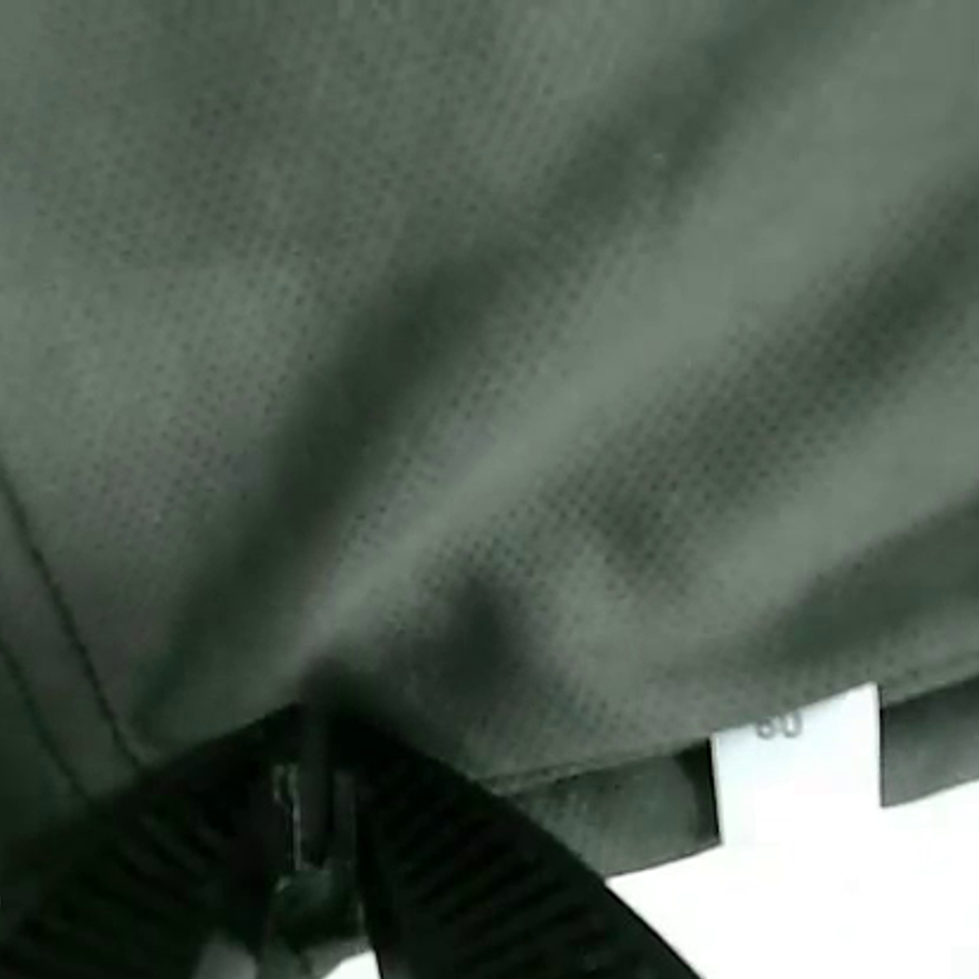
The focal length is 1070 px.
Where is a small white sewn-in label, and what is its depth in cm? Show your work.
Position in the image: (793, 753)
Edges: (718, 801), (878, 749)
Size in the image = √((878 - 718)² + (801 - 749)²) = 168 px
Physical size ≈ 1.9 cm
Depth = focal length × physical size / size in the image = 1070 × 1.9 / 168 = 12.1 cm
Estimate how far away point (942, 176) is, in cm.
10.5
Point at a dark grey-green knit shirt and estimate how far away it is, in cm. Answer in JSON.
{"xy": [450, 355], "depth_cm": 10.7}
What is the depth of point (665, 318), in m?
0.106
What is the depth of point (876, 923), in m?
0.138
